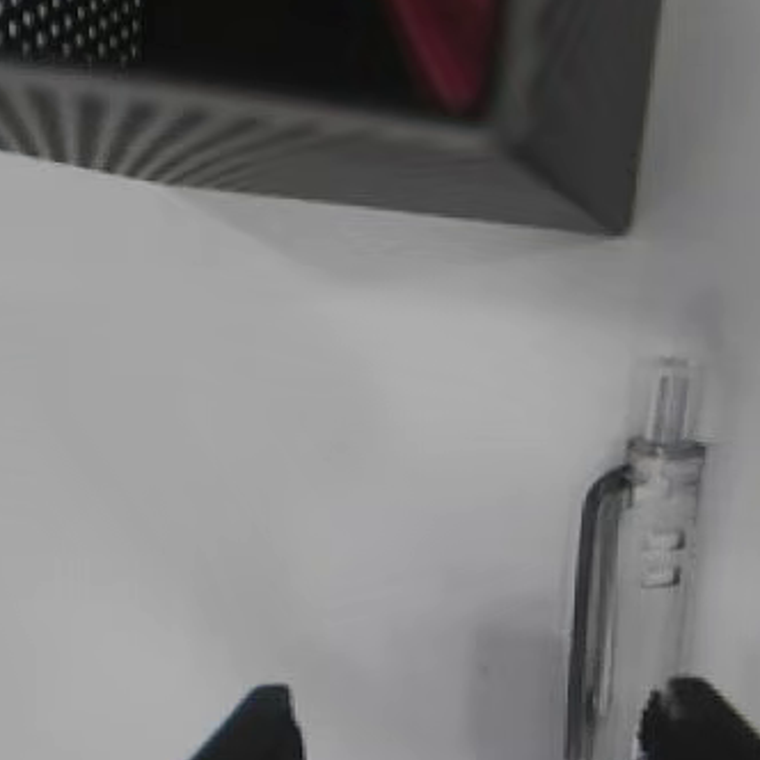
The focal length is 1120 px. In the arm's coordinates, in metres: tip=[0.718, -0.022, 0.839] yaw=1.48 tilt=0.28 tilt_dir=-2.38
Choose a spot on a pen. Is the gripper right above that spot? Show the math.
Pen: at (637, 541)
Where the gripper would land: (525, 581)
Offset right in the image ~ 0.016 m
Offset up in the image ~ 0.009 m
Image right, in the arm's axes = (cos(yaw), sin(yaw)) = (cos(1.48), sin(1.48)) = (0.091, 0.996)
Image up, in the arm's axes = (-sin(yaw), cos(yaw)) = (-0.996, 0.091)
Move = offset right * image right + offset up * image up = 0.016 * (0.091, 0.996) + 0.009 * (-0.996, 0.091) = (-0.008, 0.017) m
Goal = tip + move = (0.718, -0.022) + (-0.008, 0.017) = (0.710, -0.005) m
Distance to move = sqrt((-0.008)**2 + 0.017**2) = 0.019 m
Lined up (within 0.02 m)? 0.019 < 0.02, so yes
